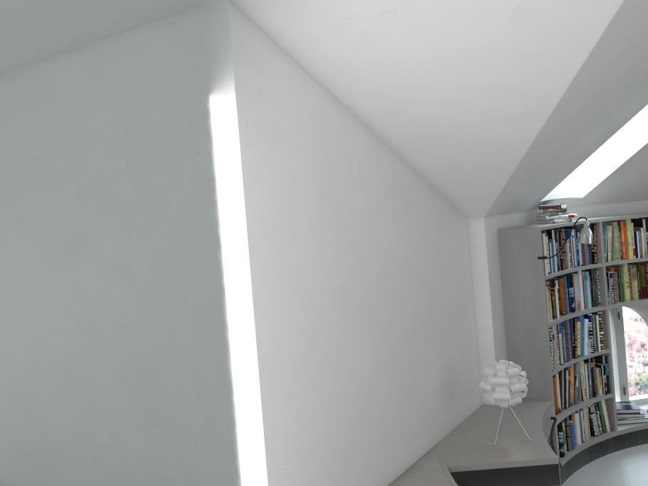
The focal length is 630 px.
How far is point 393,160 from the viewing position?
3953mm

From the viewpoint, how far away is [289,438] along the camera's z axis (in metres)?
2.99

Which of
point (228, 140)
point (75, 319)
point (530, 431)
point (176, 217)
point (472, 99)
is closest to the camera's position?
point (228, 140)

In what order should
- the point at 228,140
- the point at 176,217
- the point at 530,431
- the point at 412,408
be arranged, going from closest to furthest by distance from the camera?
the point at 228,140
the point at 176,217
the point at 412,408
the point at 530,431

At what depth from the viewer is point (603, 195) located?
575 cm

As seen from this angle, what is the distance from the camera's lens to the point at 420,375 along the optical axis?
13.6ft

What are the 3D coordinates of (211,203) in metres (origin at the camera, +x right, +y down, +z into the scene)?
(-0.52, -0.18, 2.90)

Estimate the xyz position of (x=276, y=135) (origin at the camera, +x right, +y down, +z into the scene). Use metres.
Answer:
(-0.23, -0.52, 2.99)

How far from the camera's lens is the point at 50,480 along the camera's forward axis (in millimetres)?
3850

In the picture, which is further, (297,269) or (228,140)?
(297,269)

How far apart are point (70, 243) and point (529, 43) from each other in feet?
8.61

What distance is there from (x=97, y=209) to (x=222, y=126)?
1.00 m

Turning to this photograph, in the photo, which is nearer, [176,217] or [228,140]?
[228,140]

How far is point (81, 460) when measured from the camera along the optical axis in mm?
3655

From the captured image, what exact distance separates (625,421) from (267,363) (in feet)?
14.0

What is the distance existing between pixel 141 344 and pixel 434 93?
6.54 ft

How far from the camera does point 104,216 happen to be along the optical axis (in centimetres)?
335

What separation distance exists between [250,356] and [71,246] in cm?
138

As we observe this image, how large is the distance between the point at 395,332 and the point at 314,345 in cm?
85

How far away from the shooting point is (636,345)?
24251 mm

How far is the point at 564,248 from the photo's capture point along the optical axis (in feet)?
17.3

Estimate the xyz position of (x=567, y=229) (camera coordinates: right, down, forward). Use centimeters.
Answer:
(213, -12, 547)

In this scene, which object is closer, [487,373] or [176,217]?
[176,217]
